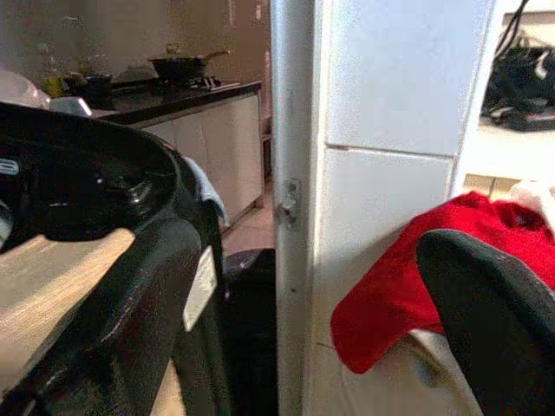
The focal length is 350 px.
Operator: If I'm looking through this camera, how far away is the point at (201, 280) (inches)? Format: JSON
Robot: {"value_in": 12.3}
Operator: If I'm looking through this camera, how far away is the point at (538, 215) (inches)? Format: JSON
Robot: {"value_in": 12.7}
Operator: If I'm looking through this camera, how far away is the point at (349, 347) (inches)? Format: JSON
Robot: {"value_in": 11.6}
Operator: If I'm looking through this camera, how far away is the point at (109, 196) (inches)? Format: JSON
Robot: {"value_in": 11.8}
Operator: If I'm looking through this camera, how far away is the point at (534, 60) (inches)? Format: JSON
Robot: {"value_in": 29.5}
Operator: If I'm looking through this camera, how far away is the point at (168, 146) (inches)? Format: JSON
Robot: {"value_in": 13.0}
